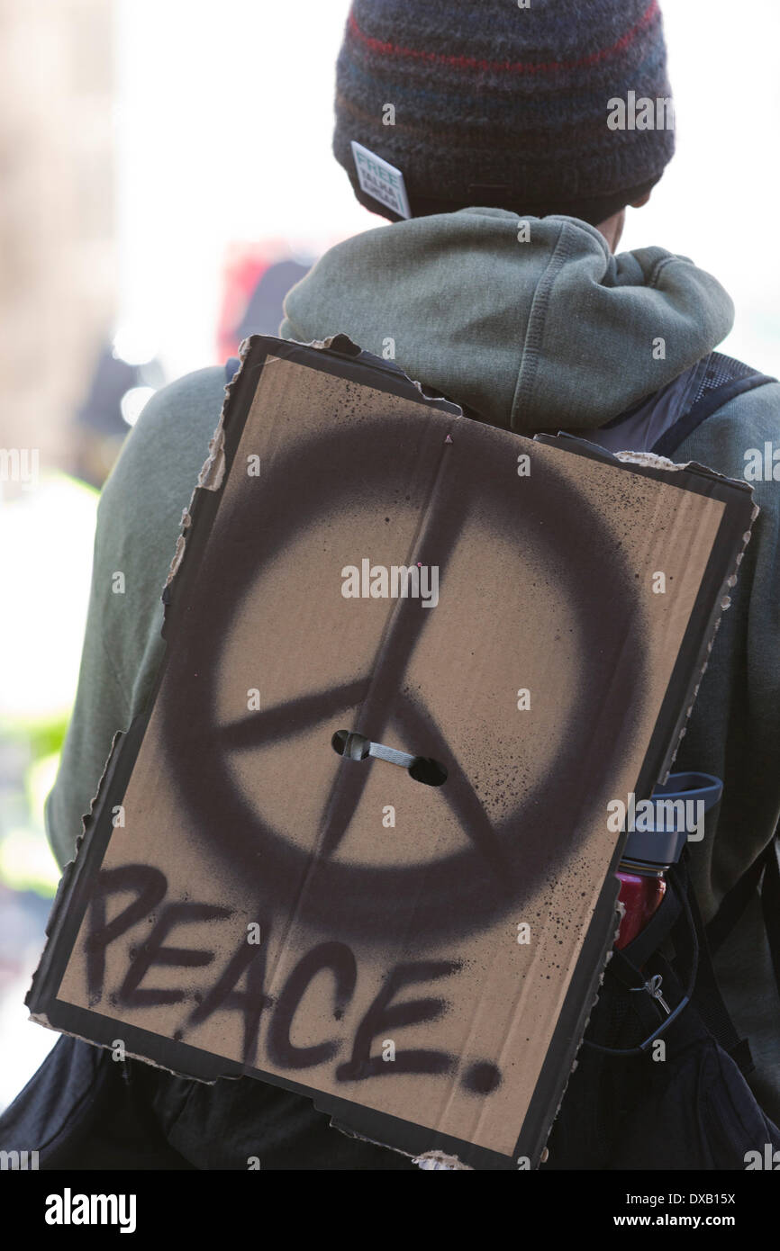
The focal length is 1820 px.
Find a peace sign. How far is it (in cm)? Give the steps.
Pixel: (292, 736)
Endpoints: (326, 927), (461, 420)
Size in the image = √((461 − 326)² + (927 − 420)²) = 525 px
Real size ≈ 30.4 cm
Depth = focal length × real size ÷ size in the image = 1820 × 30.4 ÷ 525 = 105.4 cm
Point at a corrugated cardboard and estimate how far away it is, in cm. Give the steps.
Pixel: (367, 850)
Endpoints: (279, 1081), (498, 430)
Size in the image = √((498 − 279)² + (1081 − 430)²) = 687 px
Real size ≈ 39.8 cm
Depth = focal length × real size ÷ size in the image = 1820 × 39.8 ÷ 687 = 105.4 cm
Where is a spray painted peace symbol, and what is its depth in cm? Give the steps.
Pixel: (385, 702)
Endpoints: (314, 927), (480, 428)
Size in the image = √((480 − 314)² + (927 − 428)²) = 526 px
Real size ≈ 30.5 cm
Depth = focal length × real size ÷ size in the image = 1820 × 30.5 ÷ 526 = 105.5 cm
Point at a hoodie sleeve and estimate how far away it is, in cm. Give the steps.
Pixel: (129, 586)
Endpoints: (58, 859), (185, 375)
Size in the image = √((185 − 58)² + (859 − 375)²) = 500 px
Real size ≈ 34.9 cm
Depth = focal length × real size ÷ size in the image = 1820 × 34.9 ÷ 500 = 127.0 cm
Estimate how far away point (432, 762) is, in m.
1.048
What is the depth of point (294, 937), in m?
1.064
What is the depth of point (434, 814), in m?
1.047
